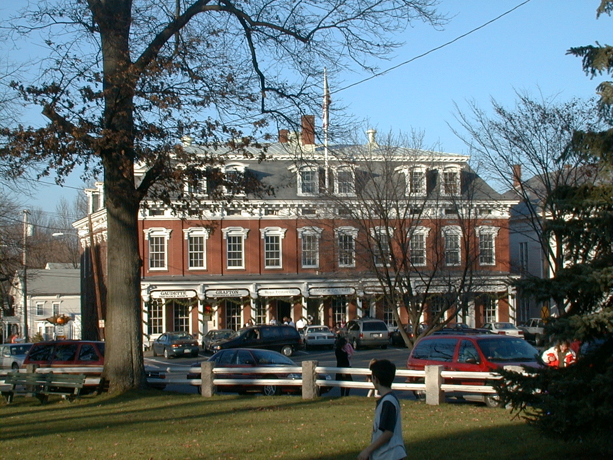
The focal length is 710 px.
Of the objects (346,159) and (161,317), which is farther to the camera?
(161,317)

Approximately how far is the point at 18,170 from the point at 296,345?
2272 cm

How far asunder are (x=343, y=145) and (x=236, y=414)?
16.1 meters

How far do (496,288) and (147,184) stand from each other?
33020 mm

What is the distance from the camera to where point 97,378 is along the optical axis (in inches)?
797

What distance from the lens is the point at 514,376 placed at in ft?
27.7

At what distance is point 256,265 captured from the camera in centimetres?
4969

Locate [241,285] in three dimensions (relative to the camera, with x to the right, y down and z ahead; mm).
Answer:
(-4418, 3738, 48250)

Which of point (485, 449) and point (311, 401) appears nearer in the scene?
point (485, 449)

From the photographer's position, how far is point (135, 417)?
14719mm

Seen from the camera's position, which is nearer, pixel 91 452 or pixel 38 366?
pixel 91 452

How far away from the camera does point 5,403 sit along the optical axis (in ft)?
65.3

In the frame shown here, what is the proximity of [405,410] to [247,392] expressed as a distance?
22.0ft

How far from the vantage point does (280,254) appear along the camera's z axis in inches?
1964

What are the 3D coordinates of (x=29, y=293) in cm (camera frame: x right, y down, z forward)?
(-2571, 584, 6625)

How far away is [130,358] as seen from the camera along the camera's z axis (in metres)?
18.8

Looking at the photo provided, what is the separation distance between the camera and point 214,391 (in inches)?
745

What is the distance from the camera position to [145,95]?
1727 cm

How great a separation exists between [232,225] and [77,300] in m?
29.5

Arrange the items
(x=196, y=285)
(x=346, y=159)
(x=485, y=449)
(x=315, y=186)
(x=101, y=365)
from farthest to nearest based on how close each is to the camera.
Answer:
(x=196, y=285), (x=315, y=186), (x=346, y=159), (x=101, y=365), (x=485, y=449)

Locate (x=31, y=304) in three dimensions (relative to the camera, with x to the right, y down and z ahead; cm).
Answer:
(-2698, 730, 7000)

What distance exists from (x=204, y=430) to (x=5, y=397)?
1061cm

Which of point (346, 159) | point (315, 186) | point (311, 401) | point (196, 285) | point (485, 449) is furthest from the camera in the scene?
point (196, 285)
